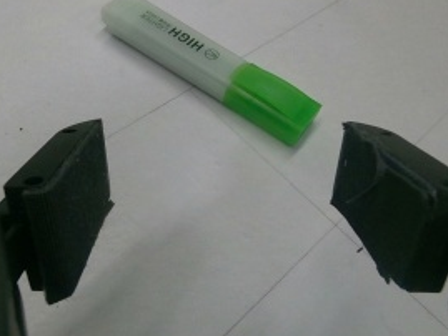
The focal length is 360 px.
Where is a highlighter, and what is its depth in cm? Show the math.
Location: (255, 93)
Endpoints: (194, 85), (219, 45)
Size in pixels = √((219 - 194)² + (85 - 45)²) = 47 px
True size ≈ 2.3 cm
Depth = focal length · true size / size in pixels = 360 · 2.3 / 47 = 17.6 cm
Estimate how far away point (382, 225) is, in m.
0.089
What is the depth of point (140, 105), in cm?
17.0
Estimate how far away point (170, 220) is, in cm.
14.2
